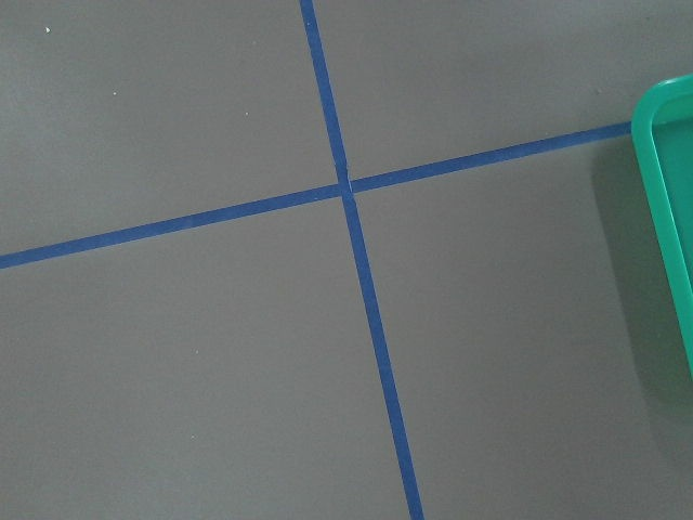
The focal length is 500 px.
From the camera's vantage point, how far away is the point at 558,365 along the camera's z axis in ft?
1.267

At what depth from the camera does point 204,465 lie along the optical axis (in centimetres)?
38.7

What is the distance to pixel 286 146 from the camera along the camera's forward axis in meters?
0.397

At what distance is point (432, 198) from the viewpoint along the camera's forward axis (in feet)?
1.288

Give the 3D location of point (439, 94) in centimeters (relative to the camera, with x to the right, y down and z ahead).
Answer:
(7.3, -13.2, 39.6)

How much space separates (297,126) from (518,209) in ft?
0.605

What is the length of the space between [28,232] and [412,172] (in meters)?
0.306

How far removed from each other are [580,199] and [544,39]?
0.428 ft

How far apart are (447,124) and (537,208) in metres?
0.096

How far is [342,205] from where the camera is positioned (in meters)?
0.394

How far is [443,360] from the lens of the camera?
38.8 cm

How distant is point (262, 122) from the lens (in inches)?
15.66

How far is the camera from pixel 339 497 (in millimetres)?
385

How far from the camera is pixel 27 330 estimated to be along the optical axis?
0.393 m

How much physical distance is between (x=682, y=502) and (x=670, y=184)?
0.243 meters

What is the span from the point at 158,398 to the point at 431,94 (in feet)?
1.046

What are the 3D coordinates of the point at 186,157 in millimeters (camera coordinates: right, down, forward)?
(-126, -83, 397)

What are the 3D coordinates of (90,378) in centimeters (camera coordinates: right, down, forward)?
(-20.0, 9.1, 39.1)
